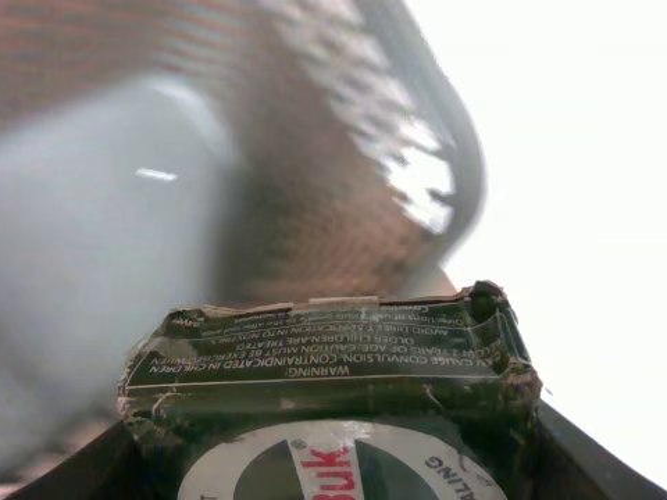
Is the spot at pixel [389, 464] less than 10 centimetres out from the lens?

Yes.

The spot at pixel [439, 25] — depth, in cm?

45.6 centimetres.

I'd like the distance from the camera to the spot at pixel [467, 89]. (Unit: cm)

47.8 centimetres.

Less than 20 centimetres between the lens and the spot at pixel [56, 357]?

No.

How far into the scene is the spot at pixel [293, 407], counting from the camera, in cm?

6.2 centimetres.

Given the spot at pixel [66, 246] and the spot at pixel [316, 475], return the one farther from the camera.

The spot at pixel [66, 246].

